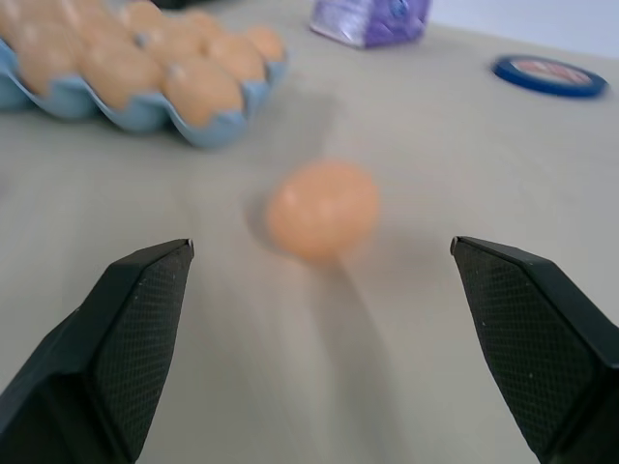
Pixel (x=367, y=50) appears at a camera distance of 48.4 cm.
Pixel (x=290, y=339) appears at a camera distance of 13.7 cm.
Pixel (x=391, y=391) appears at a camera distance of 12.2 cm.
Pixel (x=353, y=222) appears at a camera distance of 15.3 cm.
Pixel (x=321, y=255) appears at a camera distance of 17.1 cm.
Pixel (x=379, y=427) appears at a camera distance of 11.2 cm.
